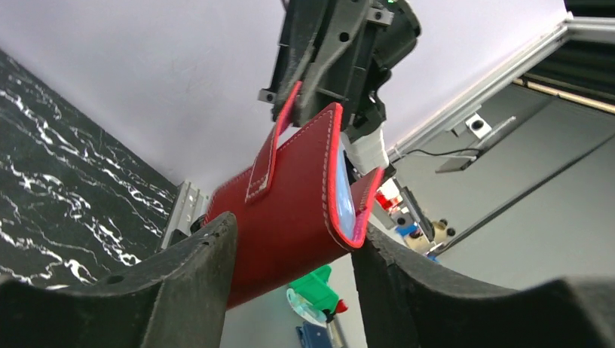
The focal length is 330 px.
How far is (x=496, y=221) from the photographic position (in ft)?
9.458

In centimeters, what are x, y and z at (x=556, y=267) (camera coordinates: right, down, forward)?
(184.9, 69.7, 243.8)

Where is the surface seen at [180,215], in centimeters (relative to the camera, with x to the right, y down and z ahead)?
(-27.4, 8.9, 69.1)

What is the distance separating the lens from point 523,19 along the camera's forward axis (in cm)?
75.0

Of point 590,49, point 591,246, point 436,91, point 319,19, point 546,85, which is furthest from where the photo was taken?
point 546,85

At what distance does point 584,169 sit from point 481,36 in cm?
277.4

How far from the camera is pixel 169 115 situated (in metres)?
0.711

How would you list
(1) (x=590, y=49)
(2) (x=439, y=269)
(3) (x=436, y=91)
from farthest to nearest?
1. (1) (x=590, y=49)
2. (3) (x=436, y=91)
3. (2) (x=439, y=269)

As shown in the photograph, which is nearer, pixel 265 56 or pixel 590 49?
pixel 265 56

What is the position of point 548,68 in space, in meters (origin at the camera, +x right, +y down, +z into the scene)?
(2.340, -1.029, 3.223)

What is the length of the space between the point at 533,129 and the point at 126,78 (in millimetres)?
3627

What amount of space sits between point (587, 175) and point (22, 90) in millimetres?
3536

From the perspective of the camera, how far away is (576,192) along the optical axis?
2.679m

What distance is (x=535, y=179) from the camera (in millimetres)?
2910

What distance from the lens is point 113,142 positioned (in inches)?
25.96

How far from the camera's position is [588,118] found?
117.50 inches

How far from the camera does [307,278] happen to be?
873mm

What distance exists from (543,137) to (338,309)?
3.129 m

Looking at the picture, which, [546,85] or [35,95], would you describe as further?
[546,85]

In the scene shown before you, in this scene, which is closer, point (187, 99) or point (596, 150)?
point (187, 99)

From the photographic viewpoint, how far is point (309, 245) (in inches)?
4.42

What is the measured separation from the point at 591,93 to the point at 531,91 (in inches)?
21.79

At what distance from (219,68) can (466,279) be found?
691 mm
